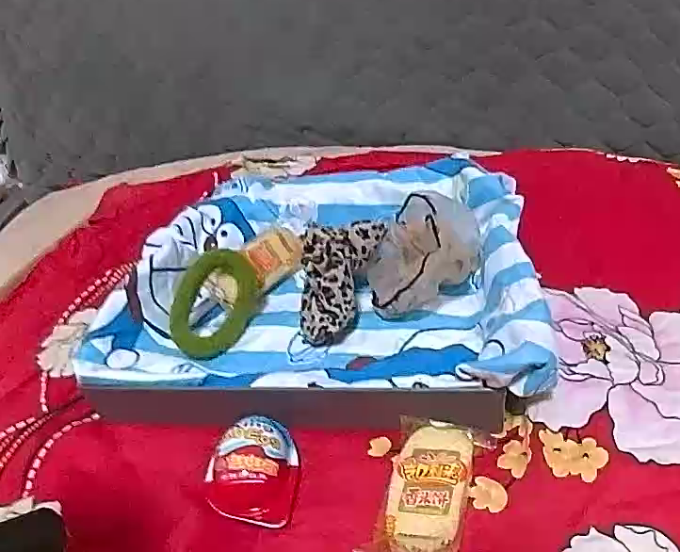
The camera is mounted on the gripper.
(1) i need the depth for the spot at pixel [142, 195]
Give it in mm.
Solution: Around 704 mm
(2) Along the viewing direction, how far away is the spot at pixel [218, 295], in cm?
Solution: Around 46.0 cm
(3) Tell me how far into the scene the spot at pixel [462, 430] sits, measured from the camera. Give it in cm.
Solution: Around 29.9 cm
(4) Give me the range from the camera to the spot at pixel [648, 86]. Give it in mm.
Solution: Around 620 mm
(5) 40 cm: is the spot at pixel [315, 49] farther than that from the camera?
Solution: Yes
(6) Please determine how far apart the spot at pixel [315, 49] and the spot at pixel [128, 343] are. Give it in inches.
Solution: Around 18.2 in
